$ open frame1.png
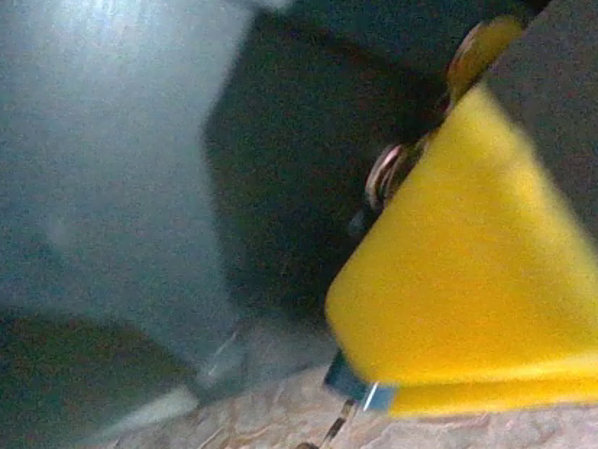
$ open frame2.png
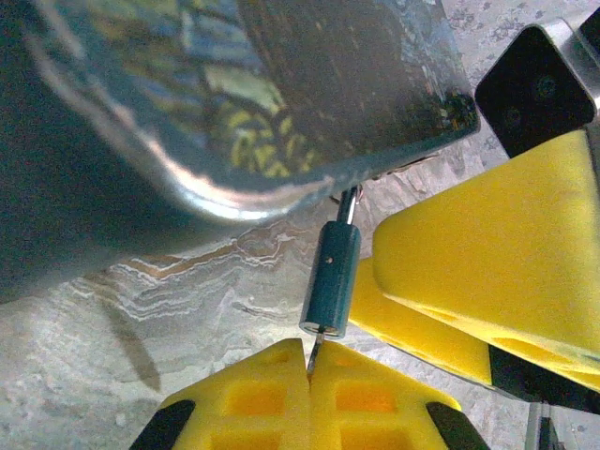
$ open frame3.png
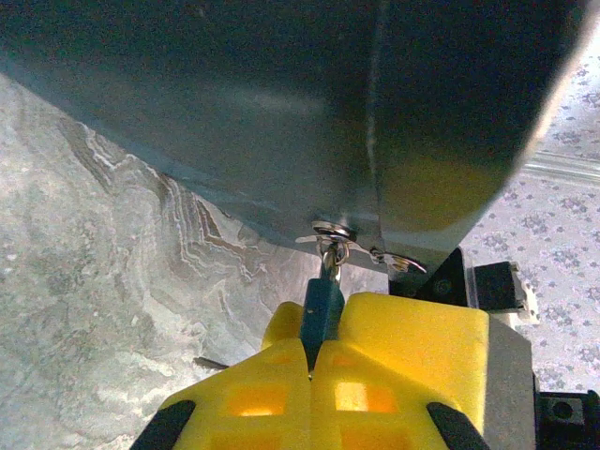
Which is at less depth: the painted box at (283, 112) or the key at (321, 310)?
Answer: painted box
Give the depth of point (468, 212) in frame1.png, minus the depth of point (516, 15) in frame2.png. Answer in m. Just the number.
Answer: -0.551
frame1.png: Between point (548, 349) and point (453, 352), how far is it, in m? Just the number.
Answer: 0.012
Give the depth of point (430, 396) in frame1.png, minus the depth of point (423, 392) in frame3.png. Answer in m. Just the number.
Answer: 0.023
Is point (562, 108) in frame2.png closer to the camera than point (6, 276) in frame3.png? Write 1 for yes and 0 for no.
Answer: 0
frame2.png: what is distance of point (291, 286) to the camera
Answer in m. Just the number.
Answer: 0.146
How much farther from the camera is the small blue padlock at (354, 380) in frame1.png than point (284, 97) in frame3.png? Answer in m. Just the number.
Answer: 0.036
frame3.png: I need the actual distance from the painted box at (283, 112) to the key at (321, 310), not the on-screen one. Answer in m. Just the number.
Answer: 0.059
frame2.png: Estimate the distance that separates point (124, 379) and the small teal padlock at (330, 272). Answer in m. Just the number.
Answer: 0.057
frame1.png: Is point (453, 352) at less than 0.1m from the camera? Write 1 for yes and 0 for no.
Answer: 1
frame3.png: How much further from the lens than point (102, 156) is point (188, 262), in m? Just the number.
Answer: 0.041
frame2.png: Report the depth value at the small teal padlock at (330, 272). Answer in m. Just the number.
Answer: 0.094
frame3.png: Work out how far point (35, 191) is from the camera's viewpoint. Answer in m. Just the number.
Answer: 0.067
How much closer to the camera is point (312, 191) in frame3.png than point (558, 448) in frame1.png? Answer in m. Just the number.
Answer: 0.172
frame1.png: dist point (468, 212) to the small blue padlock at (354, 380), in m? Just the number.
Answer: 0.031
